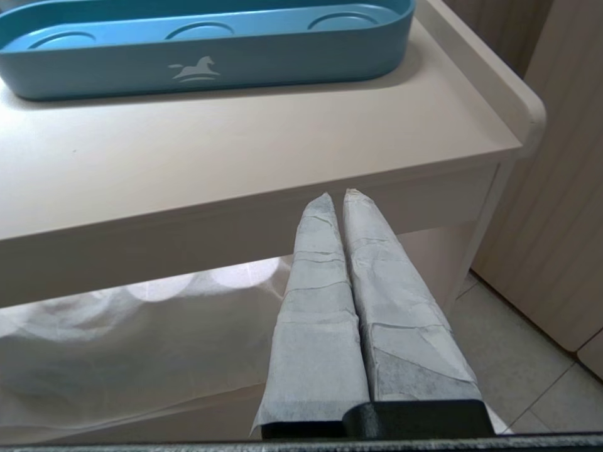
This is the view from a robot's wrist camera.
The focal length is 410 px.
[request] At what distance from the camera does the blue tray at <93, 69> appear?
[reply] 37.9 cm
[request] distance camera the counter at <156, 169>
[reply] 32.7 cm
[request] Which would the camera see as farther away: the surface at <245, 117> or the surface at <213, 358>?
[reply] the surface at <213, 358>
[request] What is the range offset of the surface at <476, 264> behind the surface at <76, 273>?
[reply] 84.3 cm
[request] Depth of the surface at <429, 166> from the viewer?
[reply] 31.1 cm
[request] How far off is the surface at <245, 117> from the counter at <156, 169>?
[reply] 9.4 cm
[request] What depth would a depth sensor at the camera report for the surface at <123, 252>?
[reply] 33.4 cm
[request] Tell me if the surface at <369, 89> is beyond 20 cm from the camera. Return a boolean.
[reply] true
